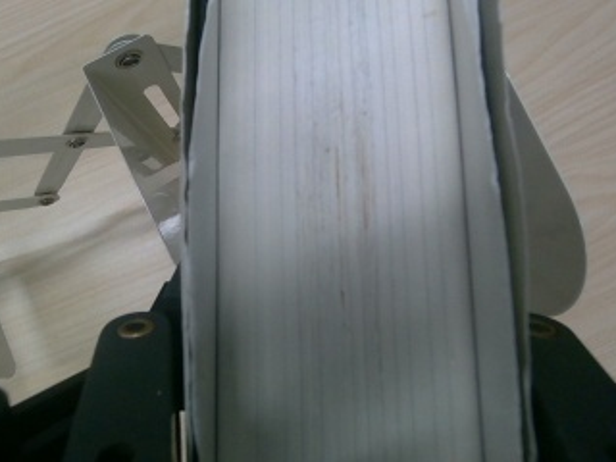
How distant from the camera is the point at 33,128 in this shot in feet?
0.881

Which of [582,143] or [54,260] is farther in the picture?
[582,143]

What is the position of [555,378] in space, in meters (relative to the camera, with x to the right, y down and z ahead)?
(0.037, 0.022, 0.066)

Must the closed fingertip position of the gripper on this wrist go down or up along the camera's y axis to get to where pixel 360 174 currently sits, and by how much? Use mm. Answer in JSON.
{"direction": "up", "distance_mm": 16}

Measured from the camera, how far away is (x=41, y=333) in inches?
10.08

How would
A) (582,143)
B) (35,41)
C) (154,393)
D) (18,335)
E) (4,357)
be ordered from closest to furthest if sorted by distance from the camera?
(154,393), (4,357), (18,335), (35,41), (582,143)

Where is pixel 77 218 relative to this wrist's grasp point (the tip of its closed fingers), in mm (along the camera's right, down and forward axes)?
(-153, -16, 152)

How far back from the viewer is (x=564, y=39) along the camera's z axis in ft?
1.032

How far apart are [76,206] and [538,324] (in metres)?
0.273

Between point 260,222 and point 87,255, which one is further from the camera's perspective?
point 87,255

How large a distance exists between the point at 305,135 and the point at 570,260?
0.318ft

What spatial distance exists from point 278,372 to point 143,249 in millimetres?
230

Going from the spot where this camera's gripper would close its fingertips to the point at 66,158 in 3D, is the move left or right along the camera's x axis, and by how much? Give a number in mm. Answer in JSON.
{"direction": "left", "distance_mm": 109}

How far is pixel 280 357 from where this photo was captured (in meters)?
0.064

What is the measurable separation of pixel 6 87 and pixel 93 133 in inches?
6.44

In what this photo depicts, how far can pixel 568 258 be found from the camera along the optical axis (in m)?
0.124

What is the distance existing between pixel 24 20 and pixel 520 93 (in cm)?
35.4

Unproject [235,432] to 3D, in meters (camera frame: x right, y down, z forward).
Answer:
(-0.011, 0.031, 0.063)

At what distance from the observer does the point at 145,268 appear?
0.267m

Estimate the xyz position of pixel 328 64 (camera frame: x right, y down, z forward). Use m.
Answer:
(0.003, -0.027, 0.069)

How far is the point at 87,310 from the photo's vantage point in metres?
0.260

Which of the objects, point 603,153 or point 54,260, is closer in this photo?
point 54,260

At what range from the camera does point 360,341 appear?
0.064 meters

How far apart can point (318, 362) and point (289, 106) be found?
4.1cm

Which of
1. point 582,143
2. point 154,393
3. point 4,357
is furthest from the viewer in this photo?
point 582,143

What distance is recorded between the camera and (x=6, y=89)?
26.9cm

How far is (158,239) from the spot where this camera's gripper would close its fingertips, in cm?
18.4
